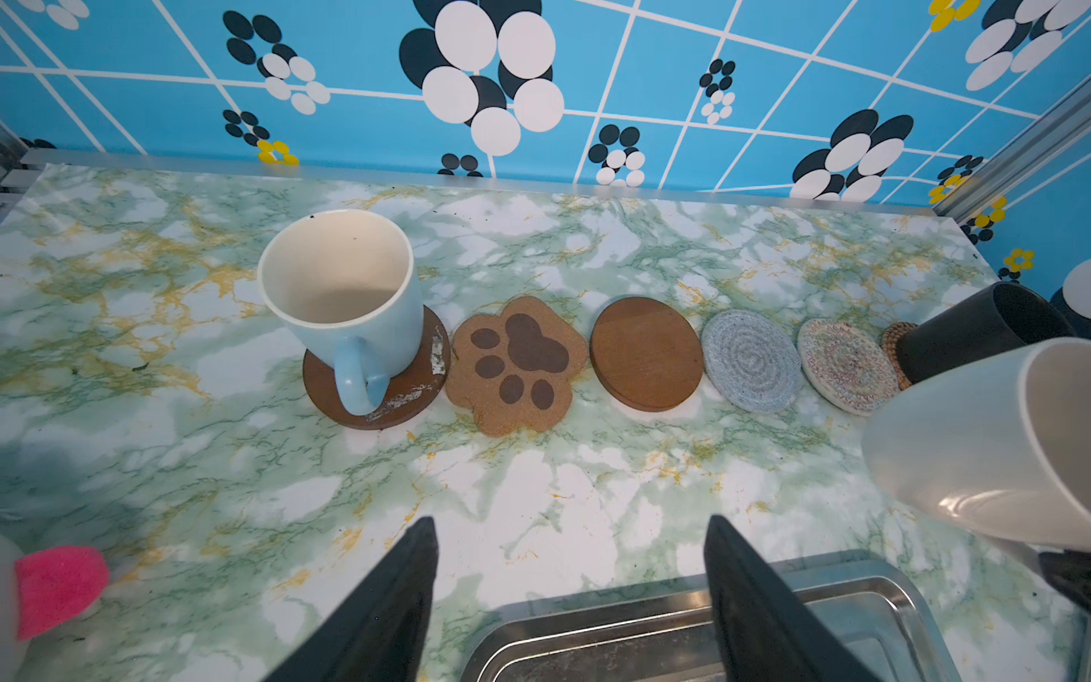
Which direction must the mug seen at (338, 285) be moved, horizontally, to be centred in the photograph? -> right
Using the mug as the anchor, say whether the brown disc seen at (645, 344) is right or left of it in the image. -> right
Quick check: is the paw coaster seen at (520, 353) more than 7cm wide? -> yes
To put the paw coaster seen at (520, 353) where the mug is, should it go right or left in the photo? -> left
